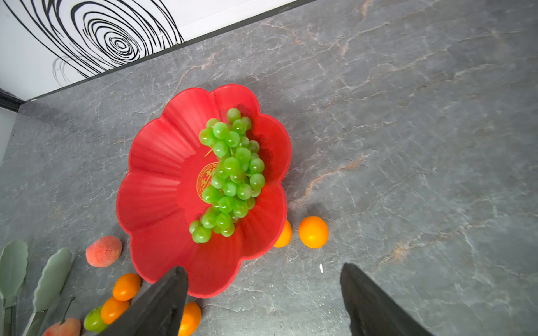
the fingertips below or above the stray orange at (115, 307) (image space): above
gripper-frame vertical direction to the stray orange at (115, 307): down
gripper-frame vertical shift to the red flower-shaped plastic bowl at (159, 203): down by 3.6 inches
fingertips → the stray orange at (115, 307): 11.7 inches
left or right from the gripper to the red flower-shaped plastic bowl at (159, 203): left
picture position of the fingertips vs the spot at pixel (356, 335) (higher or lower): higher
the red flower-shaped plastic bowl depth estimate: 11.6 inches
